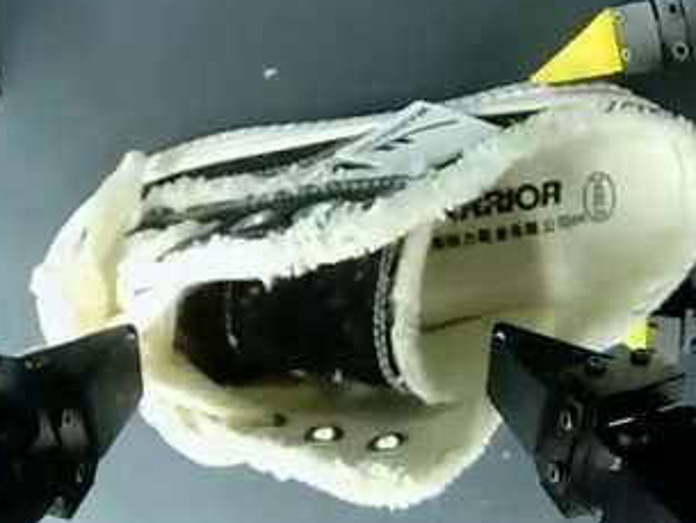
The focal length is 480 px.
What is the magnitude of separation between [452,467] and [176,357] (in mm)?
82

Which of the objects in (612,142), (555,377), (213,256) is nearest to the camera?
(555,377)

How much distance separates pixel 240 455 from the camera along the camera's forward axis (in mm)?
128

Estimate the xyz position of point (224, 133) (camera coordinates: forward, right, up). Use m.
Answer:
(0.181, -0.048, 0.050)

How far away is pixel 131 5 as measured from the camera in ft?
0.586

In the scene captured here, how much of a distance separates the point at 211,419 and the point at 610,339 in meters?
0.127

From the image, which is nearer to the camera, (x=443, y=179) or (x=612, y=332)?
(x=443, y=179)

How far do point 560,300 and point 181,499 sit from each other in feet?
0.828

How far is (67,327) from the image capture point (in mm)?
132

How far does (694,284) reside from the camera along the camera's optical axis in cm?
17.3

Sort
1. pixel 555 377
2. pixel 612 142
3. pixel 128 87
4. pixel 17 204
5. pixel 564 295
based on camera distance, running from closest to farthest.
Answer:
pixel 555 377 < pixel 612 142 < pixel 564 295 < pixel 128 87 < pixel 17 204

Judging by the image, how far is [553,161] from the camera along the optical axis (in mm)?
144

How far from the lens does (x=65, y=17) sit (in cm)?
18.6

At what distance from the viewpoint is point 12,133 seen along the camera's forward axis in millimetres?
212

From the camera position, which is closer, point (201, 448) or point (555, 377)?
point (555, 377)

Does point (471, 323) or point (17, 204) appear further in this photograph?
point (17, 204)

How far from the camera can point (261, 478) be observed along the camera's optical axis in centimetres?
24.9

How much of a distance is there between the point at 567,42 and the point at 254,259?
0.140m

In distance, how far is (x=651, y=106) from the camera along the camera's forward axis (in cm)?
12.3

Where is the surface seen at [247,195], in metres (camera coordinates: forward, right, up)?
(0.136, -0.029, 0.019)

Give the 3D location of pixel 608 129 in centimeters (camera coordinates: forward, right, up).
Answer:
(13.0, 8.1, 3.7)

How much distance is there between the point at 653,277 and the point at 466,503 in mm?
156

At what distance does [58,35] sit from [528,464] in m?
0.316
